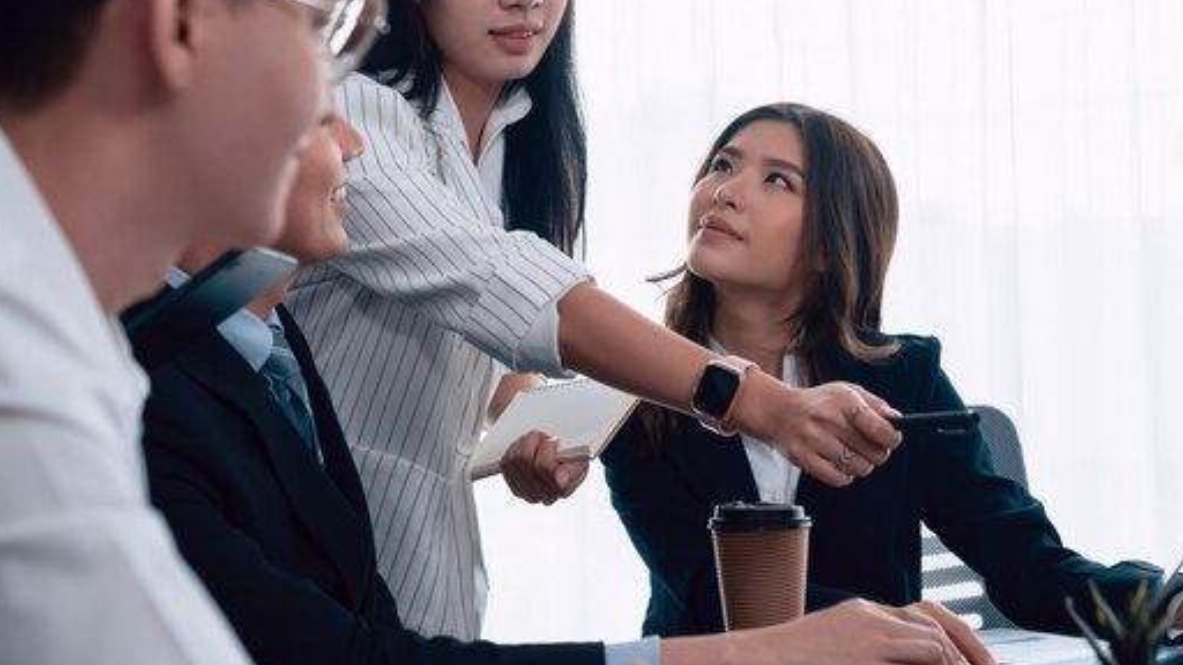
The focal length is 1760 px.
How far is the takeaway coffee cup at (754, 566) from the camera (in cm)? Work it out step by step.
Endpoints: (759, 502), (759, 628)
True size: about 11.1 cm
Size in pixels = 628 - 502 = 126 px
Depth = focal length * true size / size in pixels = 1760 * 11.1 / 126 = 155.0 cm
